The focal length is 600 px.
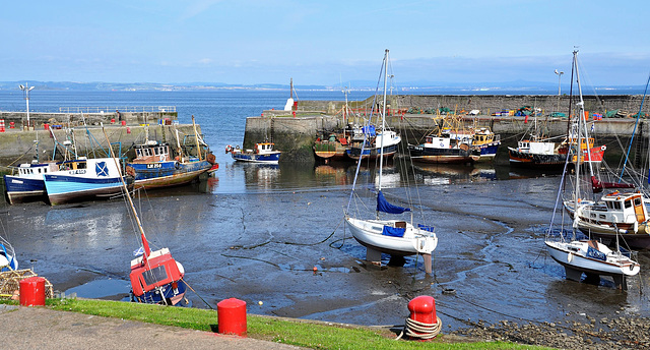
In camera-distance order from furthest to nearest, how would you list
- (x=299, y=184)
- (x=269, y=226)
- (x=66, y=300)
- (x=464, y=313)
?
1. (x=299, y=184)
2. (x=269, y=226)
3. (x=464, y=313)
4. (x=66, y=300)

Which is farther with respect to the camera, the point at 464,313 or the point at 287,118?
the point at 287,118

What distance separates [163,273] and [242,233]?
9897 millimetres

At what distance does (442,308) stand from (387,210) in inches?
226

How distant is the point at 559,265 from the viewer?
21453 millimetres

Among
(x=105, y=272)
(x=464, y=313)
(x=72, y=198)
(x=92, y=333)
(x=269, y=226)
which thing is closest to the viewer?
(x=92, y=333)

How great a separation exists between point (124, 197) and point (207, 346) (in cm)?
2561

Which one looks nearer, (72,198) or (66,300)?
(66,300)

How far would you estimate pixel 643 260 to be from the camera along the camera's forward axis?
2148 cm

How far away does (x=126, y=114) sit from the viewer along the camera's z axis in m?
54.3

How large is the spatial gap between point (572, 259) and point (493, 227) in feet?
27.1

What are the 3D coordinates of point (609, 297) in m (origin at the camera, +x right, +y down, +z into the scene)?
(8.55, 3.67, 17.89)

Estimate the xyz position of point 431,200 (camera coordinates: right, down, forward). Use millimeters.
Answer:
(6102, 1489, 34281)

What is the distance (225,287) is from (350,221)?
18.5ft

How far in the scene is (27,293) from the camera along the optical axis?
13.2 meters

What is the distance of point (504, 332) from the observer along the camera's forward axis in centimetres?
1488

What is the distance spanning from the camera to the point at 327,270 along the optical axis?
2109cm

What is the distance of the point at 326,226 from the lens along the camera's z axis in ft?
90.9

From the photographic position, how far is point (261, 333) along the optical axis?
38.7 feet

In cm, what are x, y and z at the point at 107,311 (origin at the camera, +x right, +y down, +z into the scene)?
(-474, 297, 1298)

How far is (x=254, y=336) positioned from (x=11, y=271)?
8256 millimetres

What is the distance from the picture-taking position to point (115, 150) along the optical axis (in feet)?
144

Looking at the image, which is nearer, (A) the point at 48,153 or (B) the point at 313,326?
(B) the point at 313,326
